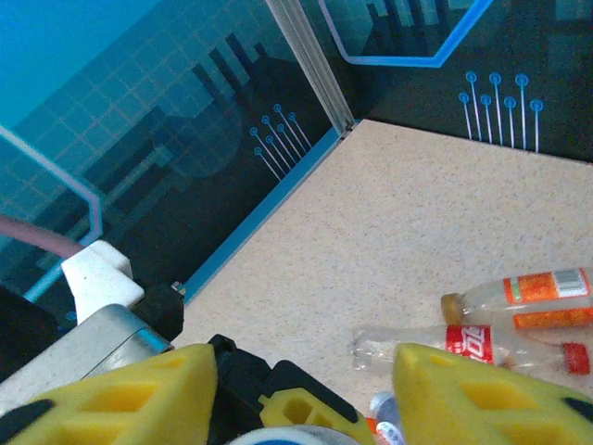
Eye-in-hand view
Input: If you measured straight from pixel x=138, y=212 to pixel x=35, y=37 with a ruler, what would you get?
Output: Roughly 30.5 centimetres in a straight line.
Input: What distance separates pixel x=132, y=52 from the camera?
Output: It's about 58.2 centimetres away.
Input: how far is pixel x=411, y=112 from pixel x=546, y=130 in real life
Output: That's roughly 23.9 centimetres.
